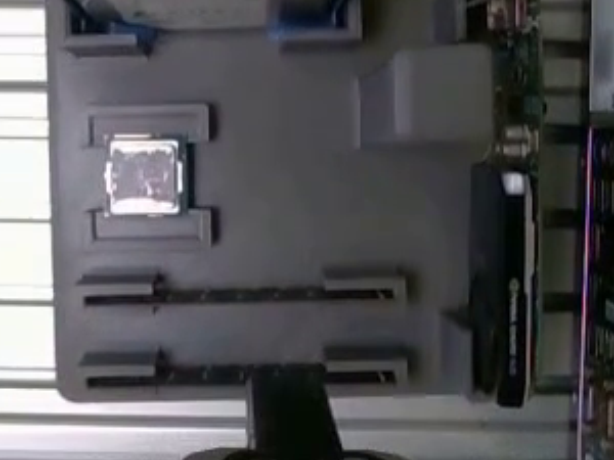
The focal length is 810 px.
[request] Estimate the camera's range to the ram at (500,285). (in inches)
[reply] About 12.3 in.
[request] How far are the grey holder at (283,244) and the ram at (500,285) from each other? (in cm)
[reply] The distance is about 10.4 cm.
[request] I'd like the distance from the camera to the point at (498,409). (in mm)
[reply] That's 397 mm.
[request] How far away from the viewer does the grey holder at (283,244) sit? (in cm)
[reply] Roughly 37.3 cm.
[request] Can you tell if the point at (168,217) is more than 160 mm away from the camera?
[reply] yes
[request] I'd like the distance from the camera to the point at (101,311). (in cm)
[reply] The depth is 36.8 cm.
